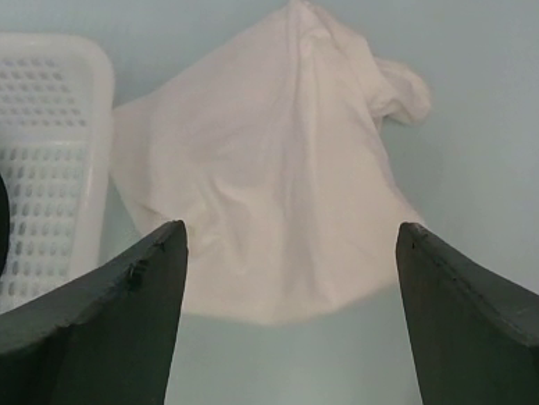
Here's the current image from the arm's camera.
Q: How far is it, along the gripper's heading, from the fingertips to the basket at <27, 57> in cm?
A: 22.4
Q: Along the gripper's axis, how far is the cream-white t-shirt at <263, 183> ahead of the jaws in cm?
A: 15.0
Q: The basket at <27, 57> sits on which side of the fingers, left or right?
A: left
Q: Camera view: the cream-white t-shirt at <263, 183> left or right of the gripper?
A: left
